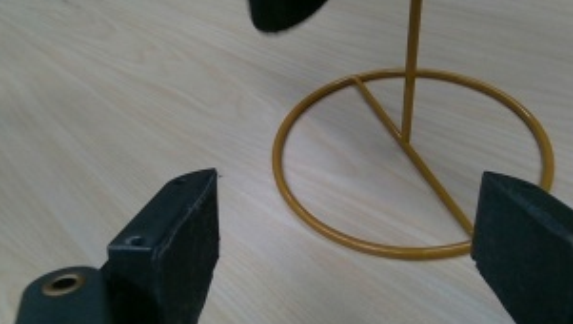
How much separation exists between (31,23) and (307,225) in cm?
44.3

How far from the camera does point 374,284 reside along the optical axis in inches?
7.34

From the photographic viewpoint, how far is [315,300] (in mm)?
186

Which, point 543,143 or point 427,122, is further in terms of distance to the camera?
point 427,122

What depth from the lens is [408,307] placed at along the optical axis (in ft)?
0.578

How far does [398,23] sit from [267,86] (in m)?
0.136

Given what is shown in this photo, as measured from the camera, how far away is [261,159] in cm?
26.0

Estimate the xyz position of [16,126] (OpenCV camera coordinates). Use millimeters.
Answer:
(-208, -27, 328)

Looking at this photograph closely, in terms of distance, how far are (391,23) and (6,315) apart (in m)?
0.339

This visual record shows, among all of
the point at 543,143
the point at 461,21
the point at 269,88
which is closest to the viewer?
the point at 543,143

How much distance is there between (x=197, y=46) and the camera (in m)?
0.384

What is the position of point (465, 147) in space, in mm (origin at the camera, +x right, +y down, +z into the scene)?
(106, -8, 240)

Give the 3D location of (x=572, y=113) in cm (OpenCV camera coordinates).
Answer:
(17.8, -3.0, 24.7)

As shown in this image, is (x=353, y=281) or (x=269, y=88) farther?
(x=269, y=88)

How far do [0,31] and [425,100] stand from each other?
472 mm

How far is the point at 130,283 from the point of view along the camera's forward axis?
6.8 cm

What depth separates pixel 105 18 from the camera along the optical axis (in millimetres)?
464

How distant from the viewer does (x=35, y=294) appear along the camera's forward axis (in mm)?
63

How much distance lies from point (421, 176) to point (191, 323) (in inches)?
7.02

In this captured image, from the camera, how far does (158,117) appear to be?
0.310m

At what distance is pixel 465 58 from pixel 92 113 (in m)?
0.289

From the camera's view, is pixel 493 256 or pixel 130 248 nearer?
pixel 130 248

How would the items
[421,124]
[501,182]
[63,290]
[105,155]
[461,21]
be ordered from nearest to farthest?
[63,290], [501,182], [421,124], [105,155], [461,21]
